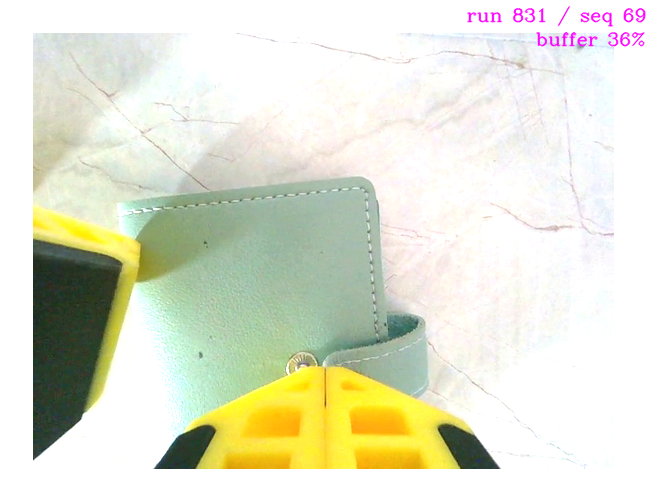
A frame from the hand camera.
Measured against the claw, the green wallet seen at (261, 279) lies left.
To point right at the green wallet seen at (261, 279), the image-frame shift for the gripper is up.
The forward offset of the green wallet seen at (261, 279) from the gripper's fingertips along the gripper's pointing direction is 1.8 cm.
